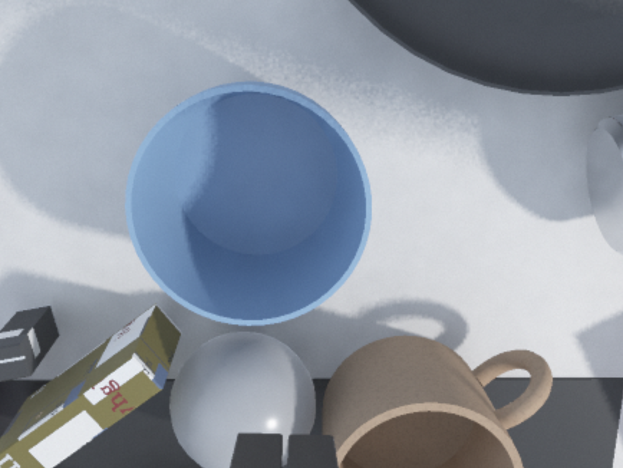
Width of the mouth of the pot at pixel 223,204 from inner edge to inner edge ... 96 millimeters
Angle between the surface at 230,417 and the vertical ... 70°
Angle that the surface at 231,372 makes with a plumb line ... 39°
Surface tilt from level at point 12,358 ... 0°
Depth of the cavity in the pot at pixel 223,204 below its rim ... 70 millimeters
